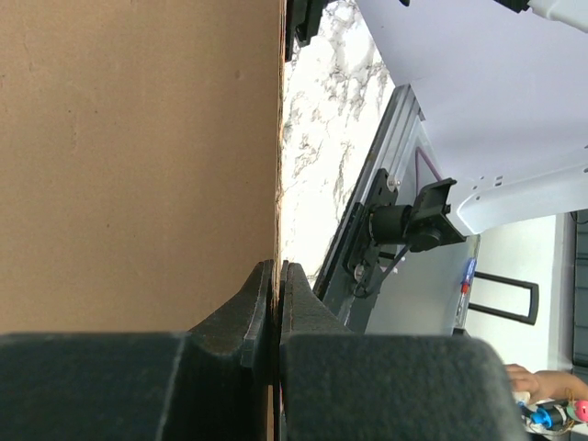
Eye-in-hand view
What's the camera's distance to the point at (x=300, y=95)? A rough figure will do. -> Its depth is about 46 cm.
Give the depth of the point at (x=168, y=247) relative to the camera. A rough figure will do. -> It's 16 cm away.
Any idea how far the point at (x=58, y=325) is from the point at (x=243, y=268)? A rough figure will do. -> About 9 cm, straight-line.
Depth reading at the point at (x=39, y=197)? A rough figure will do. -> The point at (x=39, y=197) sits about 17 cm away.
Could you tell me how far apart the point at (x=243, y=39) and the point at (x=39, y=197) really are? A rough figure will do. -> I get 12 cm.
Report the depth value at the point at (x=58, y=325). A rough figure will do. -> I'd say 17 cm.
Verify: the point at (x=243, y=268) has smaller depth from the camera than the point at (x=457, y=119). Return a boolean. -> True
